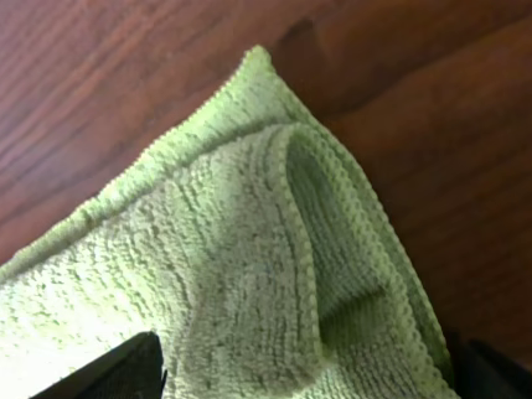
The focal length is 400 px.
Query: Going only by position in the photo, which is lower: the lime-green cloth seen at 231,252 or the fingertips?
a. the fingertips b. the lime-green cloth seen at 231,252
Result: a.
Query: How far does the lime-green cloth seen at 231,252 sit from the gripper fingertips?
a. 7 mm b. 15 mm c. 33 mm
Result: c.
